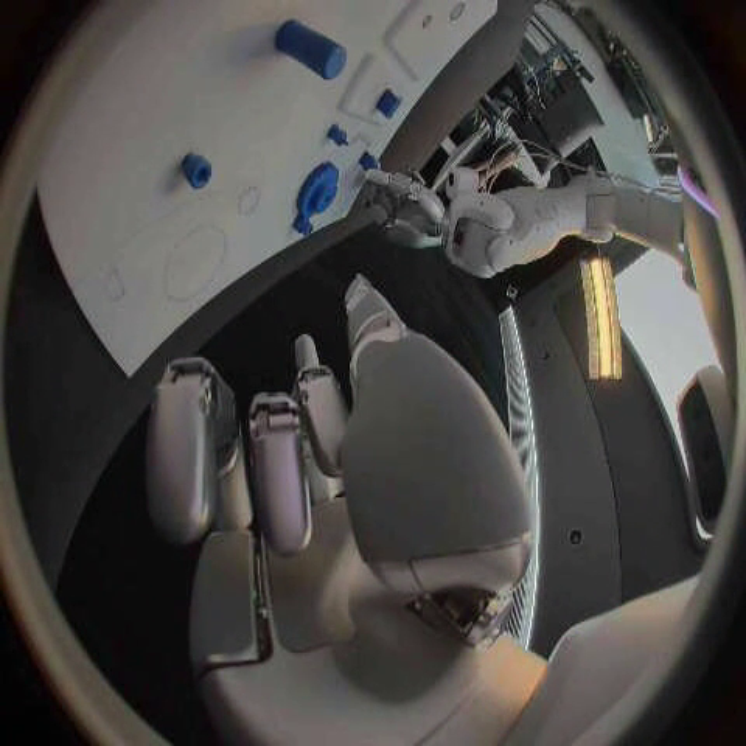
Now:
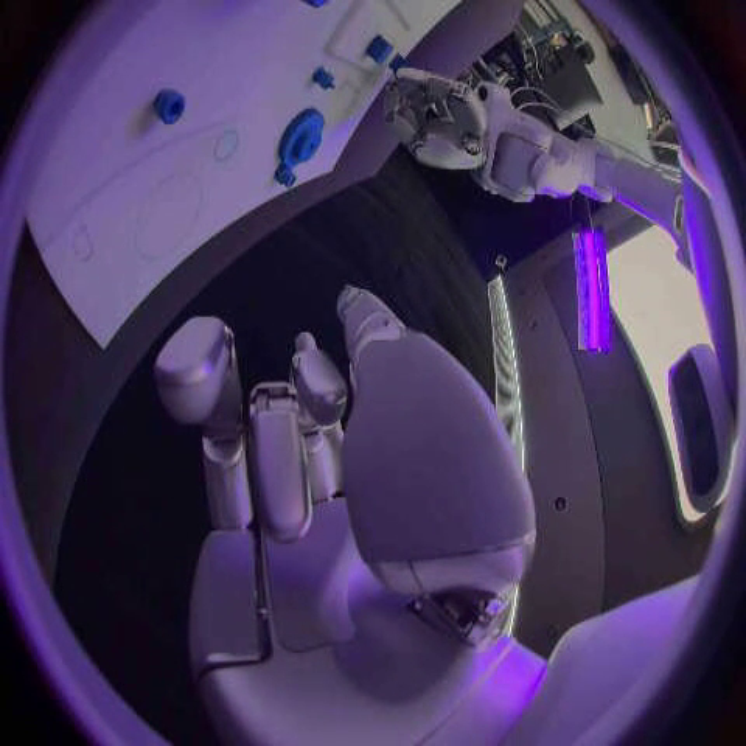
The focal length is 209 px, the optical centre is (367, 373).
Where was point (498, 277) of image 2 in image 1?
[509, 308]
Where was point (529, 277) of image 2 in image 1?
[539, 307]
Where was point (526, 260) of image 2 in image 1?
[536, 290]
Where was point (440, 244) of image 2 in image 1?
[451, 280]
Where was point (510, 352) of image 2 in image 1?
[523, 384]
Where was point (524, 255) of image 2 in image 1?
[534, 285]
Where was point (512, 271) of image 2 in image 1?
[522, 302]
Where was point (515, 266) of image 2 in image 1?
[525, 297]
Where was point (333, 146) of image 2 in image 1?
[347, 196]
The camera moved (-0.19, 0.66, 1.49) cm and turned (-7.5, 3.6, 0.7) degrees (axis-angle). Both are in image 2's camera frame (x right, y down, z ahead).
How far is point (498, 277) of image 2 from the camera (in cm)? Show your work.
Same point in image 1: (509, 308)
Lens distortion: too large to triangulate
Depth ~ 218.1 cm
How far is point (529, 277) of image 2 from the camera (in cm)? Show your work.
Same point in image 1: (539, 307)
Lens distortion: too large to triangulate
Depth ~ 186.5 cm
